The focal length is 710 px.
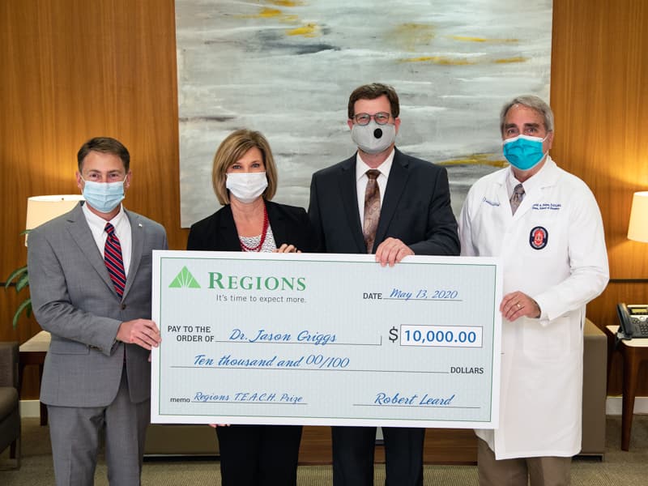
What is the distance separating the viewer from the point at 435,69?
4.23m

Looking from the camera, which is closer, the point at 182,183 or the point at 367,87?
the point at 367,87

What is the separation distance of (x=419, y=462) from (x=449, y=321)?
21.9 inches

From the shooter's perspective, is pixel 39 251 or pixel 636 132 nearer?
pixel 39 251

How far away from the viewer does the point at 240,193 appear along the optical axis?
238 cm

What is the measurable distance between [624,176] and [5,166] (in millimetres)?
3769

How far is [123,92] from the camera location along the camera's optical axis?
429 cm

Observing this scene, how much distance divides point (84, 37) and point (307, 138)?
4.75ft

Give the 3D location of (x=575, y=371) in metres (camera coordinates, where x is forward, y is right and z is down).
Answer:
(2.58, 0.91, 0.47)

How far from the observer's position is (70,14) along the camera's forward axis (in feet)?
13.8

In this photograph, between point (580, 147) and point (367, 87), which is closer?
point (367, 87)

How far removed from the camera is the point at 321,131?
428cm

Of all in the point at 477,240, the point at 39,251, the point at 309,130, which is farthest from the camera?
the point at 309,130

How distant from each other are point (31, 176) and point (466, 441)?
117 inches

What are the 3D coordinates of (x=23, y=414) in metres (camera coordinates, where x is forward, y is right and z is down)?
(4.49, -1.90, 1.08)

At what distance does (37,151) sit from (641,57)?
3.67m

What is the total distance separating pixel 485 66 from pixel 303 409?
8.82ft

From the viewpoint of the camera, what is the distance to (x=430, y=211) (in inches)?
98.4

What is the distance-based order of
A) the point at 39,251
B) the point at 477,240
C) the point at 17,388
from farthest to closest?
the point at 17,388 → the point at 477,240 → the point at 39,251

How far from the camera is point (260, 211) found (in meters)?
2.46

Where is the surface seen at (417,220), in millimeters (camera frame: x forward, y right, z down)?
(2475, 325, -77)

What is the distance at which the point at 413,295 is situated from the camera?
226 centimetres

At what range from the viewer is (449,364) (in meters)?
2.28
